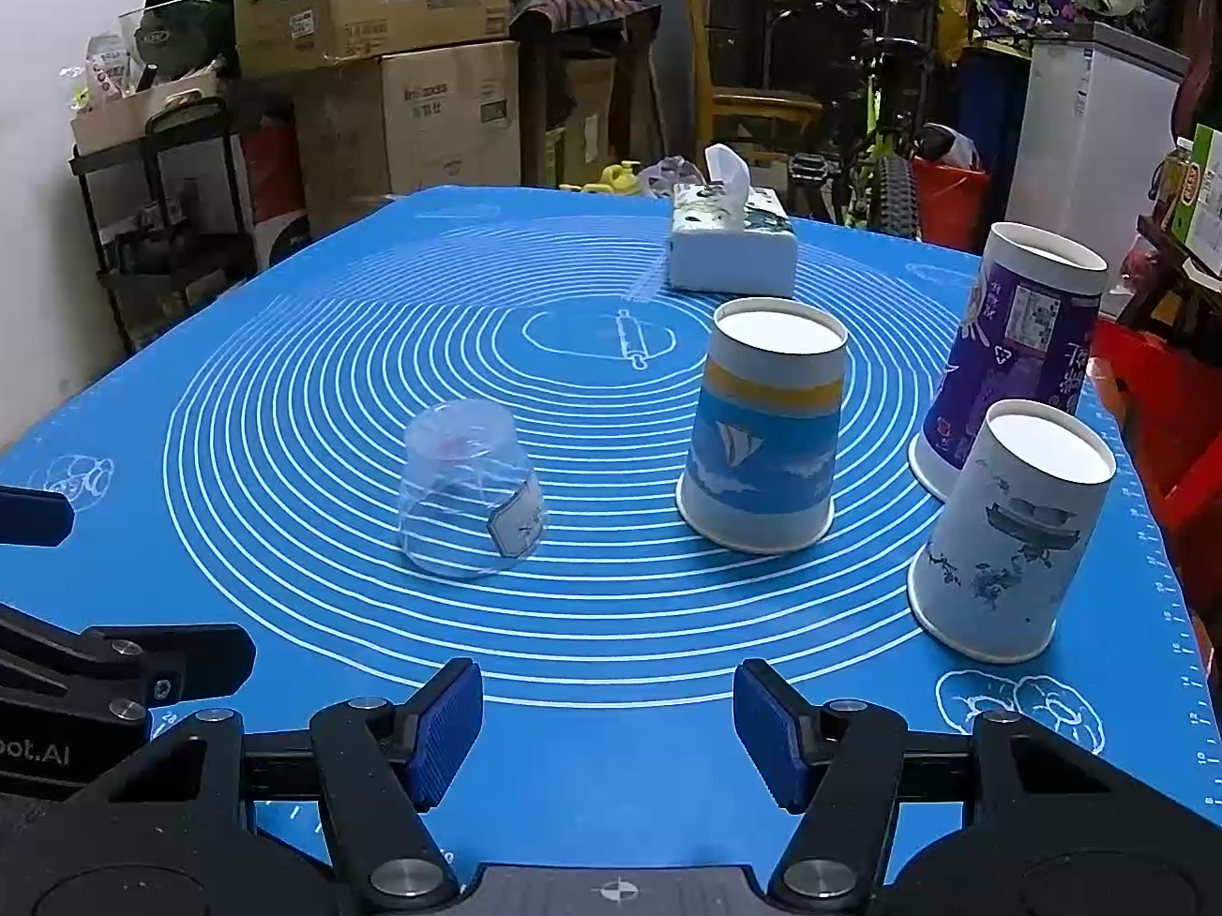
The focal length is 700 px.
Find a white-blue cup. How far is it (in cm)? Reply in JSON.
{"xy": [1005, 530], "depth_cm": 21.0}
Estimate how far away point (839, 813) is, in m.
0.069
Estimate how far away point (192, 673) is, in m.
0.140
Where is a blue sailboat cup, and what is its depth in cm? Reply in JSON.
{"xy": [762, 427], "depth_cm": 25.4}
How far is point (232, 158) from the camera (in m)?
1.015
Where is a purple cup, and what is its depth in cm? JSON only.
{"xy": [1015, 343], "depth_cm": 25.6}
